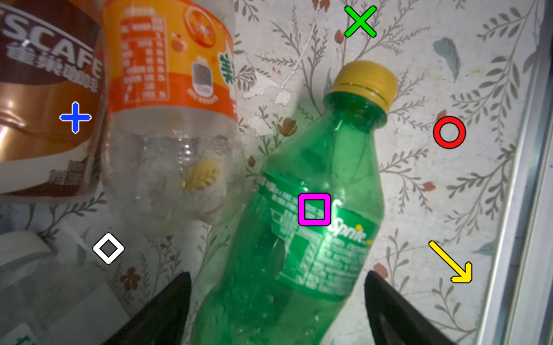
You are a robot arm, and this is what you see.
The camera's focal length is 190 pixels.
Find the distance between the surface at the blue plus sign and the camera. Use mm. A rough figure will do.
Approximately 86 millimeters.

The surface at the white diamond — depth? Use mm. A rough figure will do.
Approximately 131 millimeters.

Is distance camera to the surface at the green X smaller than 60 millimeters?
No.

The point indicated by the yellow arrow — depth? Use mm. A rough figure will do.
Approximately 128 millimeters.

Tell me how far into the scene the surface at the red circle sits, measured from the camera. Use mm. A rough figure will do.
Approximately 128 millimeters.

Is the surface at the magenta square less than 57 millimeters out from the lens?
No.

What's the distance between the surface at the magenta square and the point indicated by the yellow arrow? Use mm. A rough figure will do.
Approximately 136 millimeters.

